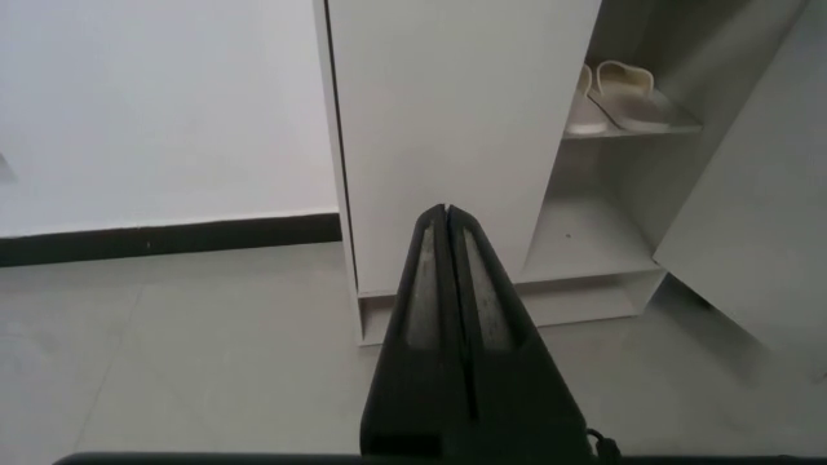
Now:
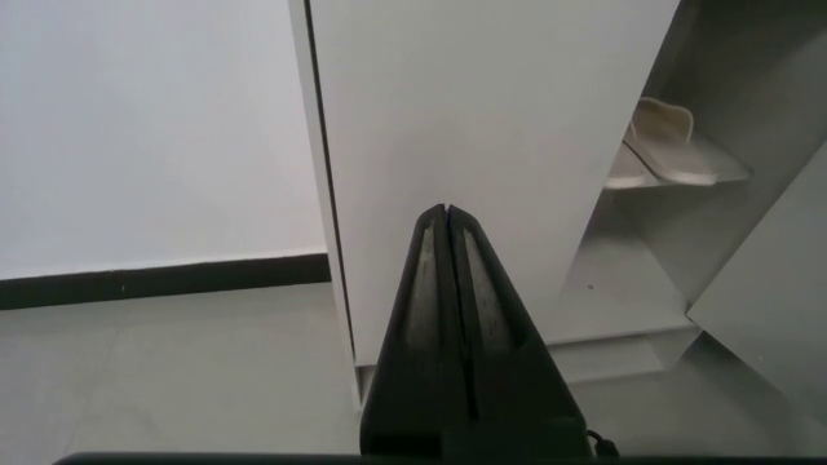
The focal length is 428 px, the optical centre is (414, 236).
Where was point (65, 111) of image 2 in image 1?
[107, 76]
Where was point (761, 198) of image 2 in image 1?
[709, 145]
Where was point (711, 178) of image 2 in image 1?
[664, 127]
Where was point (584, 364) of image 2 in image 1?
[561, 309]
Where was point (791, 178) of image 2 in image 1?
[730, 125]
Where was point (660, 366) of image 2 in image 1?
[632, 309]
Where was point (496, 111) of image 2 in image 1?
[475, 52]
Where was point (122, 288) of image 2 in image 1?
[148, 245]
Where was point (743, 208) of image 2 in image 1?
[696, 156]
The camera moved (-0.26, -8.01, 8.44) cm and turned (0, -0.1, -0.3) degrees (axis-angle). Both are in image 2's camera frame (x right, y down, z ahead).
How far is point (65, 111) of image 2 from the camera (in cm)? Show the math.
Same point in image 1: (107, 76)
Lens distortion: small
Corrected for the turn = (107, 76) rotated by (0, 0.1, 0.3) degrees = (109, 75)
Shift in x = 109 - 65 = 44 px
Pixels from centre = 109 - 414 = -305 px
Depth = (focal length * move right - pixels from centre * move ahead) / shift = (428 * (-0.26) - (-305) * 8.44) / 44 = (-111.28 - (-2574.2)) / 44 = 2462.92 / 44 = 56.0 cm
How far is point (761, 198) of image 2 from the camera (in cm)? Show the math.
Same point in image 1: (709, 145)
Lens distortion: small
Corrected for the turn = (709, 145) rotated by (0, 0.1, 0.3) degrees = (711, 146)
Shift in y = 146 - 198 = -52 px
Pixels from centre = 146 - 236 = -90 px
Depth = (focal length * move down - pixels from centre * move ahead) / shift = (428 * (-8.01) - (-90) * 8.44) / (-52) = (-3428.28 - (-759.6)) / (-52) = -2668.68 / (-52) = 51.3 cm
